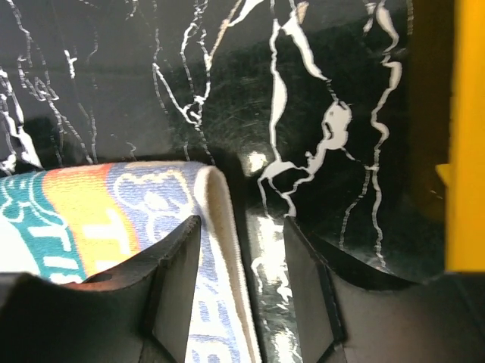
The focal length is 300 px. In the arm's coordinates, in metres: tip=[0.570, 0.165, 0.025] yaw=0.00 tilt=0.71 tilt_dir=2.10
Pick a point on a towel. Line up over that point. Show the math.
Towel: pixel (73, 222)
Going straight down, the gripper lands at: (251, 215)
Error right in the image ≈ -0.127 m
Error up in the image ≈ -0.020 m
Image right, in the arm's axes = (cos(yaw), sin(yaw)) = (cos(0.00), sin(0.00)) = (1.000, 0.000)
Image up, in the arm's axes = (-sin(yaw), cos(yaw)) = (0.000, 1.000)
Move = error right × image right + error up × image up = -0.127 × (1.000, 0.000) + (-0.020) × (0.000, 1.000) = (-0.127, -0.020) m
Goal = tip + move = (0.570, 0.165) + (-0.127, -0.020) = (0.443, 0.145) m
Length of the move = √((-0.127)² + (-0.020)²) = 0.129 m
Lined up to begin with (within 0.02 m)? 0.129 ≥ 0.02, so no
